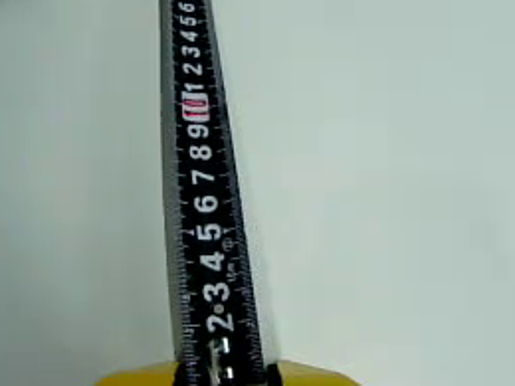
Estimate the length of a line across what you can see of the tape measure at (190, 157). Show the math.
Actual size ≈ 2.5 cm
Edge pixels: (164, 161), (233, 151)
Size in the image = √((233 - 164)² + (161 - 151)²) = 70 px
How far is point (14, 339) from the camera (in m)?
0.132
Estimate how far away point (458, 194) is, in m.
0.152
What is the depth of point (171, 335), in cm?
13.2
